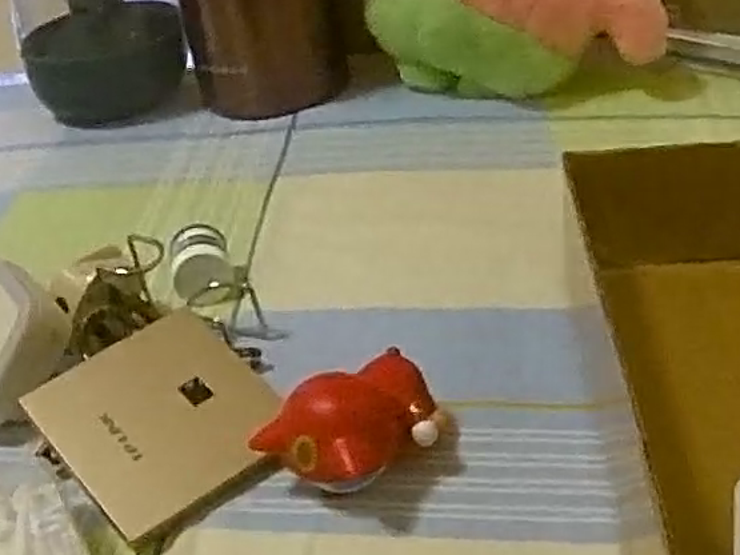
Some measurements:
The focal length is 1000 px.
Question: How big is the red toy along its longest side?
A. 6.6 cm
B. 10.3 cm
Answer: A.

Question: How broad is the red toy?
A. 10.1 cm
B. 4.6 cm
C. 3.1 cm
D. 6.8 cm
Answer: B.

